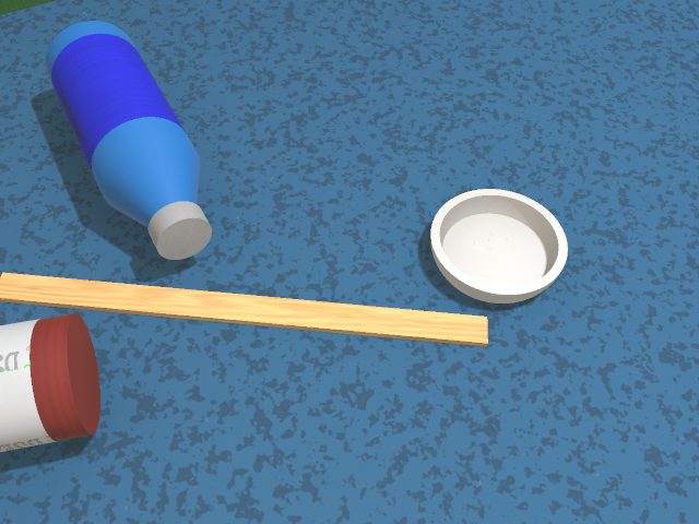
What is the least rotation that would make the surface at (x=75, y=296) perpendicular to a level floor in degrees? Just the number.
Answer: 90
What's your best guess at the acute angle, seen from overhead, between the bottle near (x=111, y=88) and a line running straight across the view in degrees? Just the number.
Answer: 61
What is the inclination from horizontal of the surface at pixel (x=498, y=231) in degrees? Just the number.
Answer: 0
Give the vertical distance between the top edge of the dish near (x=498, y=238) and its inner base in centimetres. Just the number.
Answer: 1.3
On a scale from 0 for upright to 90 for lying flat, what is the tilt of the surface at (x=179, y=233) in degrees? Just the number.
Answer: 0
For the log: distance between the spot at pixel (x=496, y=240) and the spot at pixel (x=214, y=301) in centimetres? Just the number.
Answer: 16.2
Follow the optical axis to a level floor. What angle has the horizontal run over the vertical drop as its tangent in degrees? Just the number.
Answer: 37
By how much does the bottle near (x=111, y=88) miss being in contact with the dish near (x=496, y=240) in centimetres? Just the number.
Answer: 11.9
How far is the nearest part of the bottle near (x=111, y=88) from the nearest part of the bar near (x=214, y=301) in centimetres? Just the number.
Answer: 1.6
